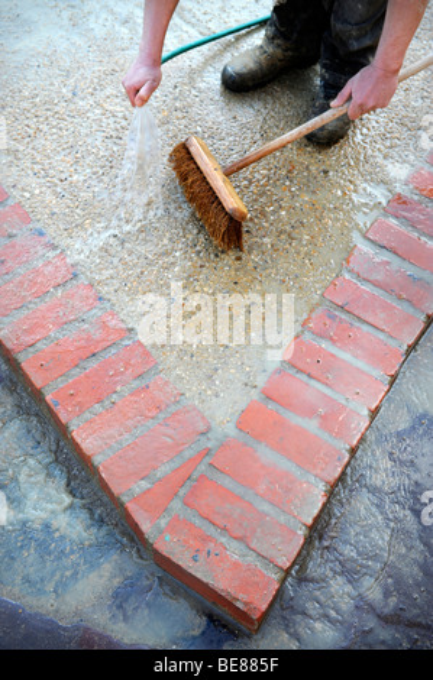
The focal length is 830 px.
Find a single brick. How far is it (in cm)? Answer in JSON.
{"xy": [215, 572], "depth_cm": 145.1}
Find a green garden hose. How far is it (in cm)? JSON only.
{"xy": [213, 38], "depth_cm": 206.1}
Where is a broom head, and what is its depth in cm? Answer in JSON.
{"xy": [209, 193], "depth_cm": 173.5}
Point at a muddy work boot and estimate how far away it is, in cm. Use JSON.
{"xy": [265, 64], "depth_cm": 197.5}
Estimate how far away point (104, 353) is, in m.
1.629
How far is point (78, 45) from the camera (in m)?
2.081
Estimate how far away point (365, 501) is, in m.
1.585
